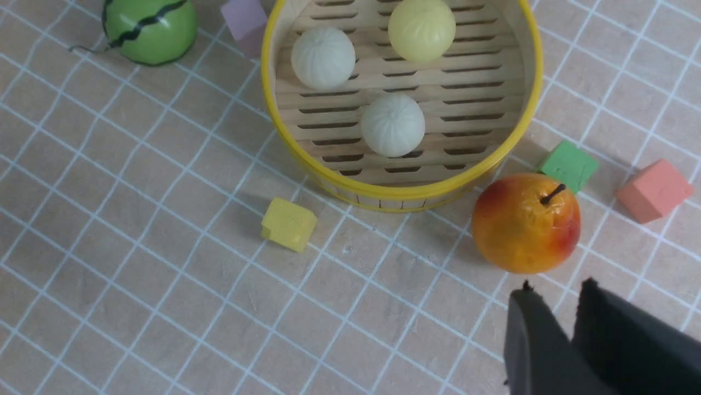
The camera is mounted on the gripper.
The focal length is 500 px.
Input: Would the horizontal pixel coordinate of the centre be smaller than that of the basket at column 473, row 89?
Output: yes
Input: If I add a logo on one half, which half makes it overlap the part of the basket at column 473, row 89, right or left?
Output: right
